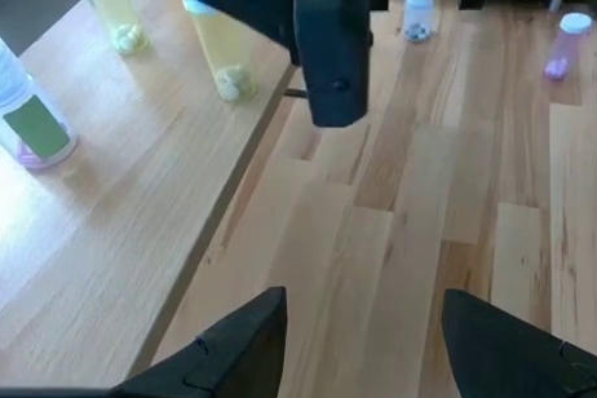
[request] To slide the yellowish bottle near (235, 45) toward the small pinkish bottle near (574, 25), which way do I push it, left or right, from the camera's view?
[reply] right
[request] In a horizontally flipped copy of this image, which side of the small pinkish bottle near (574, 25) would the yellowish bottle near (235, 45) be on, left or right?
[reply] right
